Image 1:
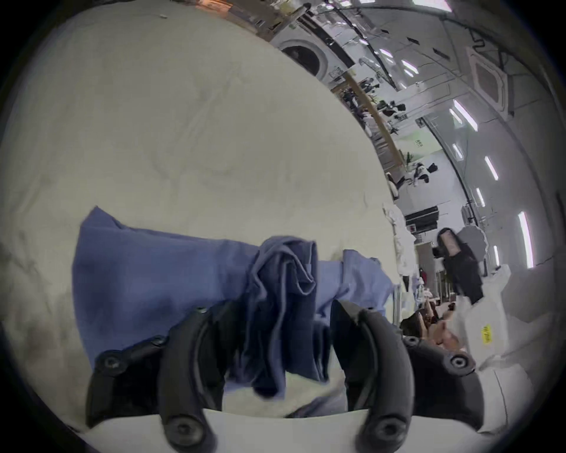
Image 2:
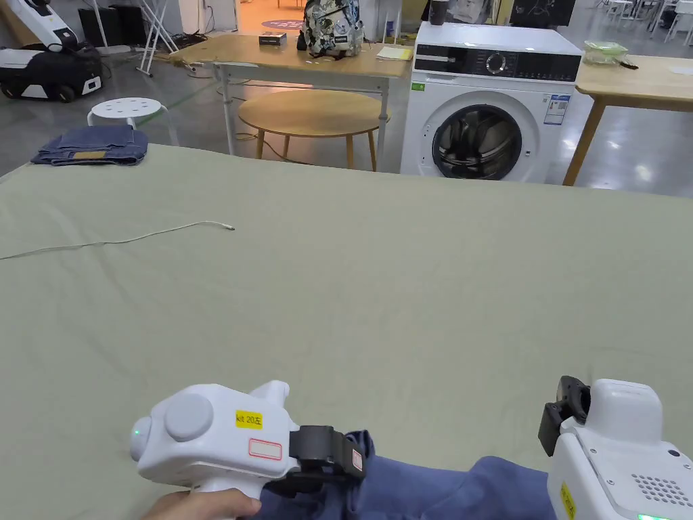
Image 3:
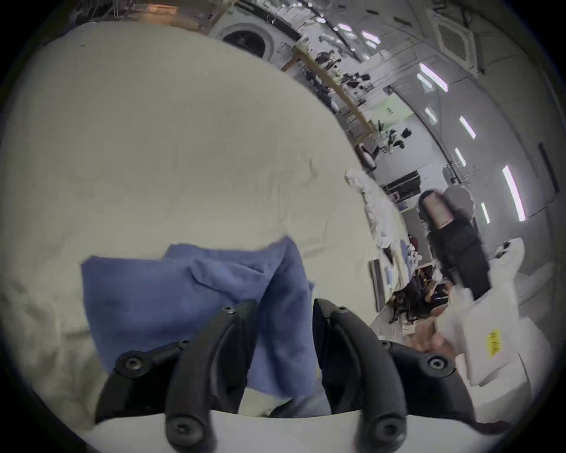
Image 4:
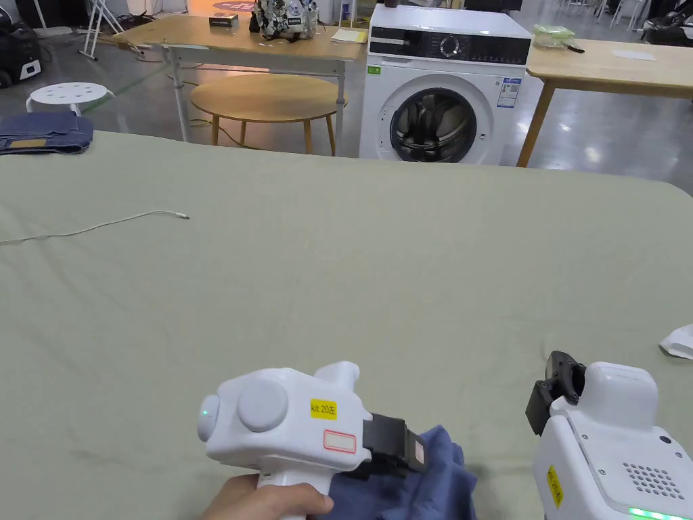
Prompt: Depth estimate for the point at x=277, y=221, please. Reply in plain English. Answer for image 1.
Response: Depth: 20.1 cm.

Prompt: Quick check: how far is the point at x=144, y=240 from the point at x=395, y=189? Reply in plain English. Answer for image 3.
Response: It comes to 601.7 cm.

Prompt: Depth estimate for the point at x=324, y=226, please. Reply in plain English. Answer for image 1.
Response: Around 26.9 cm.

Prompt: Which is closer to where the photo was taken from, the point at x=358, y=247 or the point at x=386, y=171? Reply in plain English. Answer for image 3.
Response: Pretty sure it's the point at x=358, y=247.

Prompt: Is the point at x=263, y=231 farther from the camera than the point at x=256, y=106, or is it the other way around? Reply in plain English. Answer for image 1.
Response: It would be the point at x=256, y=106.

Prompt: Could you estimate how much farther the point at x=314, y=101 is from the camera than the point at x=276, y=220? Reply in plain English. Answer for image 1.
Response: Just about 23.4 cm.

